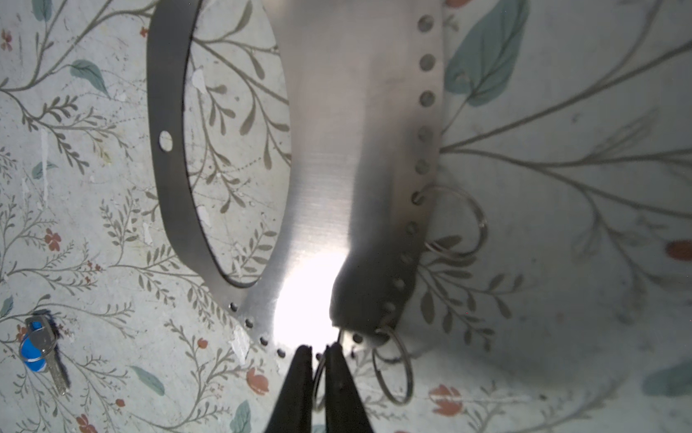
1. I'd like the distance from the camera to pixel (x=103, y=24).
About 4.3 inches from the camera.
2. Which is the closer of the two, pixel (x=572, y=297) or pixel (x=189, y=234)?
The nearer one is pixel (x=572, y=297).
3. Depth to pixel (x=324, y=91), please.
Looks like 3.7 inches.
4. How far are pixel (x=103, y=24) and pixel (x=153, y=20) from each other?
About 1.1 inches.
5. how far pixel (x=390, y=17) from pixel (x=189, y=234)
They're about 4.5 inches apart.
6. How far is it from pixel (x=572, y=297) over to pixel (x=390, y=277)?
2.1 inches
